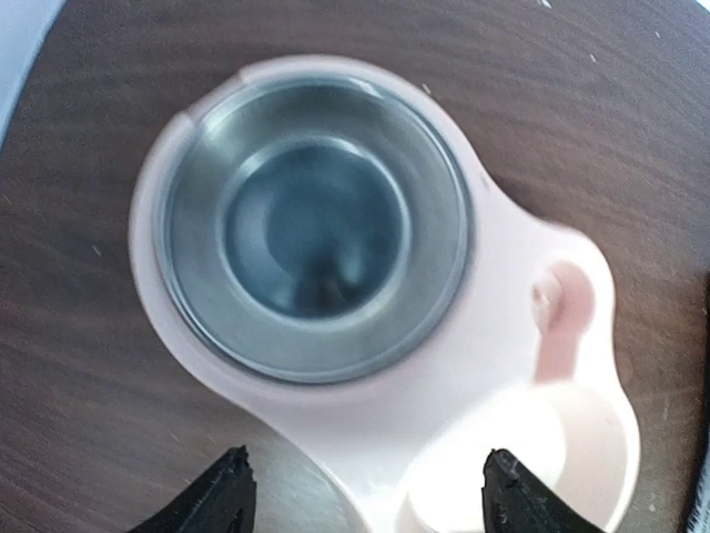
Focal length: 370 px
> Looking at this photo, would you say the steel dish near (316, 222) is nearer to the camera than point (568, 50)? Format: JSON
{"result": true}
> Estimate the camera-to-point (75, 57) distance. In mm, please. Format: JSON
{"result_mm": 164}
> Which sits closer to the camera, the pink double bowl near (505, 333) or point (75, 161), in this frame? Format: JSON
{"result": "pink double bowl near (505, 333)"}
